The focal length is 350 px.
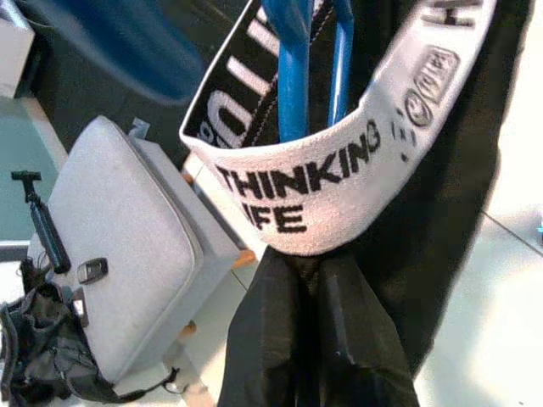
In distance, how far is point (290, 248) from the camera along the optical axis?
0.08m

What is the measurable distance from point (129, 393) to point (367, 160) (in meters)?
0.91

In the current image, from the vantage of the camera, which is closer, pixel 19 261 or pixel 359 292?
pixel 359 292

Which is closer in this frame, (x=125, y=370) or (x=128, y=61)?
(x=128, y=61)

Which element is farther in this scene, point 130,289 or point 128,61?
point 130,289

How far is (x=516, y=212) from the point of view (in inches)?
24.17

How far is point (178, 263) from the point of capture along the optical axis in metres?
0.64

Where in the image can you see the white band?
(314, 195)

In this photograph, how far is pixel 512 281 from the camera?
61.3 centimetres

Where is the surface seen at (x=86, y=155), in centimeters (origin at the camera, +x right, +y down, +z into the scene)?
(-46.1, -11.7, 83.9)

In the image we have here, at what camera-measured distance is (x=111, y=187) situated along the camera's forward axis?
760 millimetres

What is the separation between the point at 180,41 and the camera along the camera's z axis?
0.232 feet

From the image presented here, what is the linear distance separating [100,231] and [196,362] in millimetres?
504

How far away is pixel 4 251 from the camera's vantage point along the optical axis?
3.199 feet

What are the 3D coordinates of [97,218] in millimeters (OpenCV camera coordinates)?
(-398, 34, 774)

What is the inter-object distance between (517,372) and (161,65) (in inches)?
30.30

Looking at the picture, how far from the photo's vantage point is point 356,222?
0.241ft

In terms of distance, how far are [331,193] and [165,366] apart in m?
1.03
